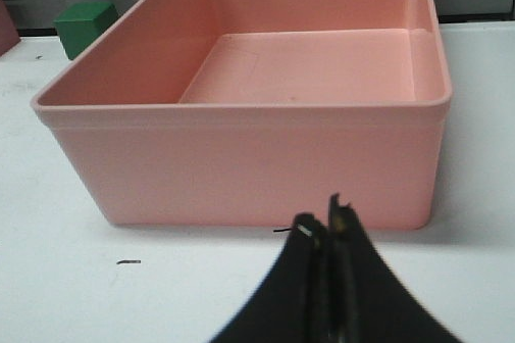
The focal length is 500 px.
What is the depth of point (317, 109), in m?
0.266
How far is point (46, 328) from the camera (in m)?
0.287
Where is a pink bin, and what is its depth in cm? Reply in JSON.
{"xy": [249, 154], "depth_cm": 29.2}
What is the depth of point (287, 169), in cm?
29.7
